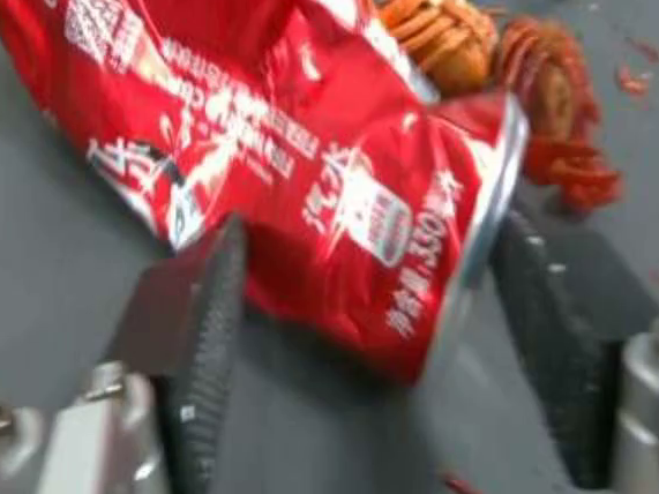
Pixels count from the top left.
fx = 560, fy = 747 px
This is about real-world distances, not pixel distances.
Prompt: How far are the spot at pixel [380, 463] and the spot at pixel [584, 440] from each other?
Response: It comes to 4.5 cm.

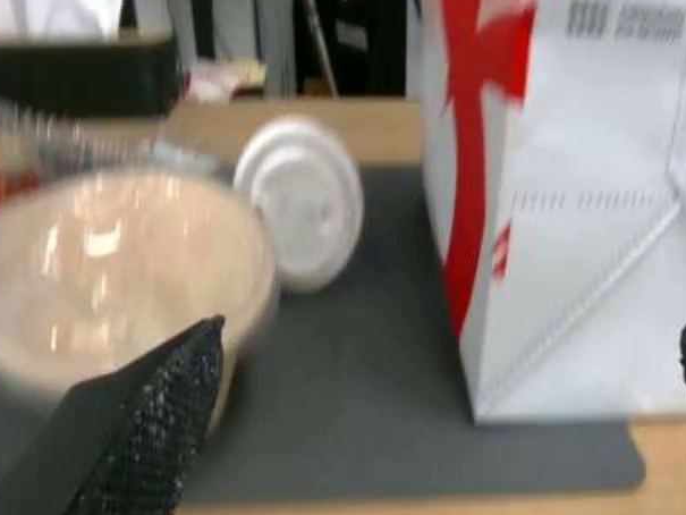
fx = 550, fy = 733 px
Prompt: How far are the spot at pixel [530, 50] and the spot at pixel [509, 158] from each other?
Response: It comes to 3.5 cm.

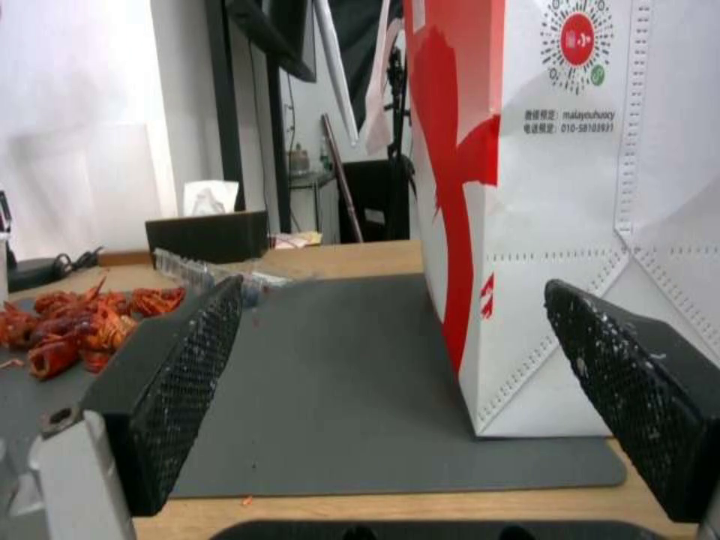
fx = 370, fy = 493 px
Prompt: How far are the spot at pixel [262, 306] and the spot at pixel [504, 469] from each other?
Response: It comes to 38.1 cm.

